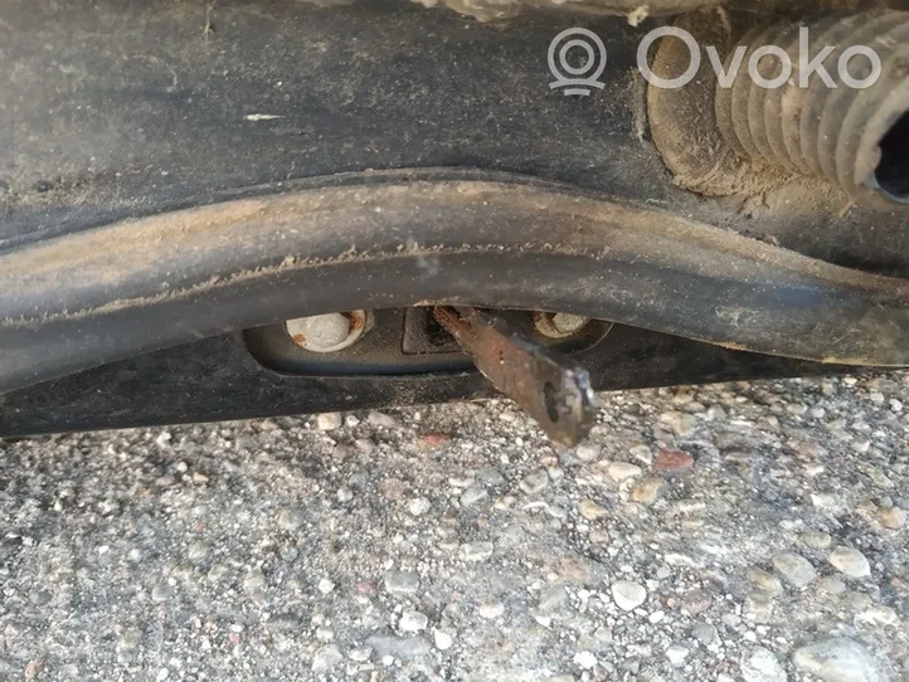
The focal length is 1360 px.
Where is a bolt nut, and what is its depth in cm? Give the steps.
Location: (327, 330)
Endpoints: (287, 332), (365, 326)
Size in the image = sqrt((365 - 287)^2 + (332 - 326)^2) = 78 px
True size ≈ 1.7 cm
Distance from the camera = focal length * true size / size in the image = 1360 * 1.7 / 78 = 29.6 cm
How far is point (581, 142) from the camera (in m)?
0.254
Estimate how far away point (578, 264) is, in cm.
25.8
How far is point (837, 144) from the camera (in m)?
0.225
